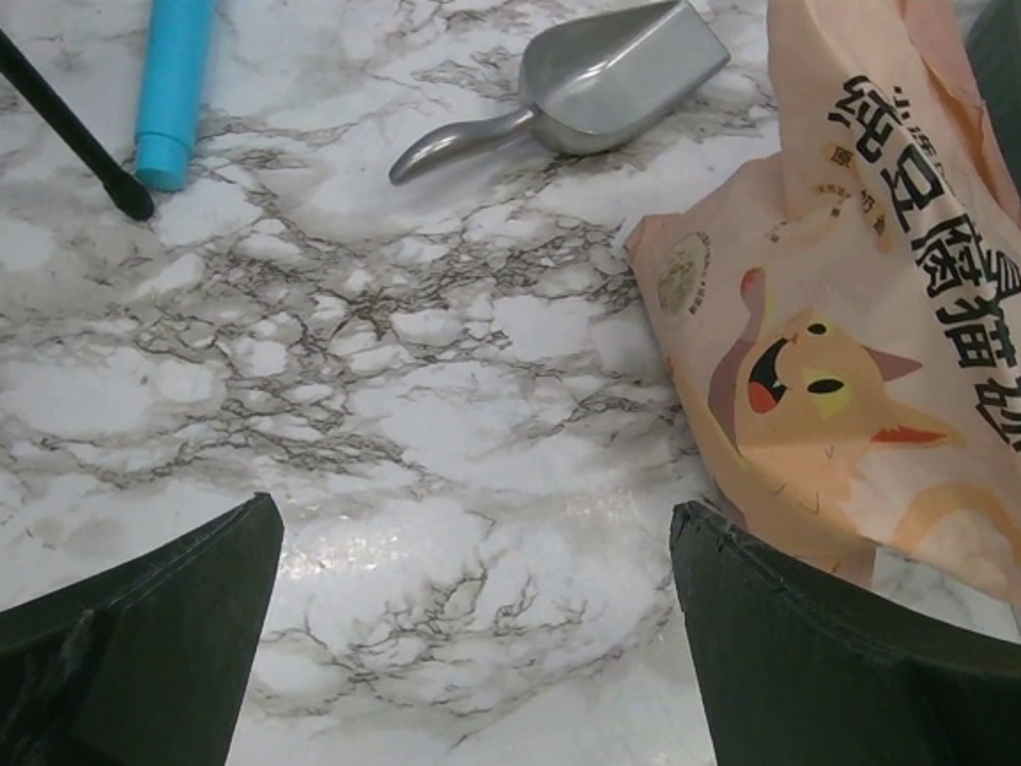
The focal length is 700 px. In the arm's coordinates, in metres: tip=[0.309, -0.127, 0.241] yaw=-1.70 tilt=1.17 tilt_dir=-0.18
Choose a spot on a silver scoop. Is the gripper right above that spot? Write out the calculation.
Silver scoop: at (606, 76)
Spot straight below the gripper: (438, 587)
Error right in the picture ~ 0.097 m
Error up in the picture ~ 0.313 m
Picture right, in the arm's axes = (cos(yaw), sin(yaw)) = (cos(-1.70), sin(-1.70)) = (-0.129, -0.992)
Picture up, in the arm's axes = (-sin(yaw), cos(yaw)) = (0.992, -0.129)
Move = error right * picture right + error up * picture up = 0.097 * (-0.129, -0.992) + 0.313 * (0.992, -0.129) = (0.298, -0.137) m
Target = tip + move = (0.309, -0.127) + (0.298, -0.137) = (0.607, -0.264) m
Distance to move = sqrt(0.298**2 + (-0.137)**2) = 0.328 m
Lined up (within 0.02 m)? 0.328 >= 0.02, so no
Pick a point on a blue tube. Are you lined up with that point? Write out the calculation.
Blue tube: at (172, 62)
Spot straight below the gripper: (438, 587)
Error right in the picture ~ -0.158 m
Error up in the picture ~ 0.287 m
Picture right, in the arm's axes = (cos(yaw), sin(yaw)) = (cos(-1.70), sin(-1.70)) = (-0.129, -0.992)
Picture up, in the arm's axes = (-sin(yaw), cos(yaw)) = (0.992, -0.129)
Move = error right * picture right + error up * picture up = -0.158 * (-0.129, -0.992) + 0.287 * (0.992, -0.129) = (0.305, 0.120) m
Target = tip + move = (0.309, -0.127) + (0.305, 0.120) = (0.614, -0.007) m
Distance to move = sqrt(0.305**2 + 0.120**2) = 0.328 m
Lined up (within 0.02 m)? 0.328 >= 0.02, so no
